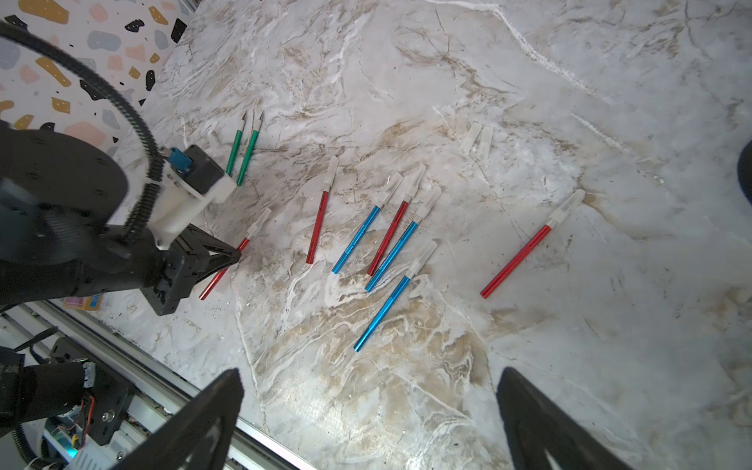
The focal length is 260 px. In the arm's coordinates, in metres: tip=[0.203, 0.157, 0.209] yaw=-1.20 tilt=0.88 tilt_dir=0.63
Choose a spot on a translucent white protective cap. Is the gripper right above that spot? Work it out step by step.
Translucent white protective cap: pixel (416, 266)
Spot straight below the gripper: (430, 359)
Offset right in the picture ≈ -0.007 m
Offset up in the picture ≈ 0.087 m
Picture right, in the arm's axes = (cos(yaw), sin(yaw)) = (cos(-1.20), sin(-1.20)) = (0.362, -0.932)
Picture up, in the arm's axes = (-sin(yaw), cos(yaw)) = (0.932, 0.362)
Move = offset right × picture right + offset up × picture up = -0.007 × (0.362, -0.932) + 0.087 × (0.932, 0.362) = (0.079, 0.038) m
New position = tip + move = (0.203, 0.157) + (0.079, 0.038) = (0.282, 0.195) m
Distance to move = √(0.079² + 0.038²) = 0.088 m
Lined up (within 0.02 m)? 0.088 ≥ 0.02, so no
